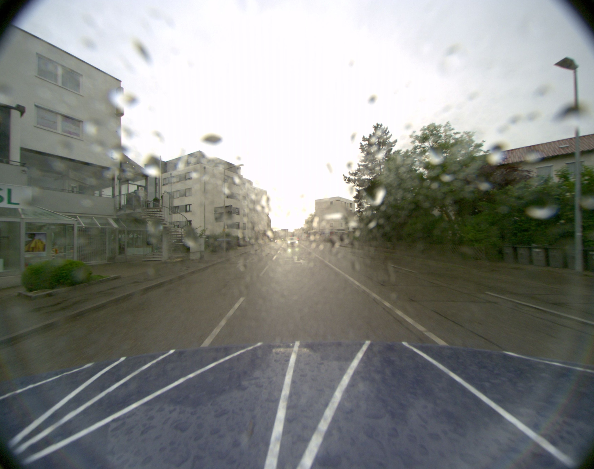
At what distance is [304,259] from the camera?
47.0 feet

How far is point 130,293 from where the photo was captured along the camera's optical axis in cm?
635

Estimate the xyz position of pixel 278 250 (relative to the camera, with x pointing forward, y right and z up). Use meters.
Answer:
(24.54, -2.30, -1.61)

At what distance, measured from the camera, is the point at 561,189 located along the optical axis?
33.3ft

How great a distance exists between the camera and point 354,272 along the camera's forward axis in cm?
902

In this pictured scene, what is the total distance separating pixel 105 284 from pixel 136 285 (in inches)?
38.8

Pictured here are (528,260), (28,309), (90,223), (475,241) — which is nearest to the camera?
(28,309)

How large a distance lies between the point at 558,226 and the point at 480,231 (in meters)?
2.87

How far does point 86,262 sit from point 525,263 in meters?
25.3

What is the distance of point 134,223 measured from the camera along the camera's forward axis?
15.4 meters

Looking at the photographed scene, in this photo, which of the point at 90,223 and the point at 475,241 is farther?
the point at 90,223

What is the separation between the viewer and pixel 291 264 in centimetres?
1230

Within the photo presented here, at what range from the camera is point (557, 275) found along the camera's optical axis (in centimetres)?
847

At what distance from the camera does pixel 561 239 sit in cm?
1014

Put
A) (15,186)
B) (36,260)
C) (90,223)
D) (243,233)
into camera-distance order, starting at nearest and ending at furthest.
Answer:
(15,186) < (36,260) < (90,223) < (243,233)

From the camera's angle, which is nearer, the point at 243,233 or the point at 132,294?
the point at 132,294

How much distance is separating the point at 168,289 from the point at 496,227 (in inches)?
656

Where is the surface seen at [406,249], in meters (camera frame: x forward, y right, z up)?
(19.30, 10.05, -1.17)

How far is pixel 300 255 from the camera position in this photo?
682 inches

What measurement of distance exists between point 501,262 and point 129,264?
2181 cm

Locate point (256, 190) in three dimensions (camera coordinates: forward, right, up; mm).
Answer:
(70212, -14042, 15699)

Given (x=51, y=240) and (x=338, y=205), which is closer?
(x=51, y=240)

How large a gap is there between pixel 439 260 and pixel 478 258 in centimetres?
197
